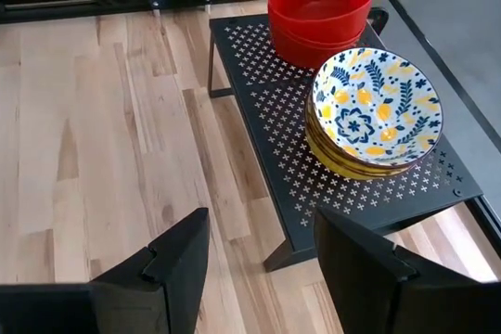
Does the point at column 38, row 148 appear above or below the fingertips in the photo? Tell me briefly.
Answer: The point at column 38, row 148 appears above the fingertips in the photo.
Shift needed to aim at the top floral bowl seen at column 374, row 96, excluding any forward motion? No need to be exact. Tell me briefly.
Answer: Translate 131 mm to the right and 17 mm up.
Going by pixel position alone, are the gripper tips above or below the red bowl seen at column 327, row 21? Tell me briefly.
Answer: The gripper tips appear below the red bowl seen at column 327, row 21 in the picture.
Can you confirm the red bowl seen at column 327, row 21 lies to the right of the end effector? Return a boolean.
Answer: True
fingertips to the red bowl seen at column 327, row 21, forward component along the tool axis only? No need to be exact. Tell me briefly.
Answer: Close to 270 mm.
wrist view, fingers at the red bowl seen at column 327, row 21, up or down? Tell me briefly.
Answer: Move up in the image.
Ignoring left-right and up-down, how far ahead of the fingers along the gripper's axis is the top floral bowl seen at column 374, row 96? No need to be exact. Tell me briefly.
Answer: Roughly 222 mm.
